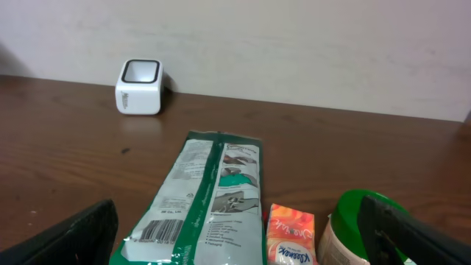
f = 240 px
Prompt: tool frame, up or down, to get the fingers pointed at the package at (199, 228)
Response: Down.

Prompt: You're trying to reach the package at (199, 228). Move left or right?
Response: Left.

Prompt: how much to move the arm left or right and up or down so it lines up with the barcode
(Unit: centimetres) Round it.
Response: 7 cm left, then 11 cm down.

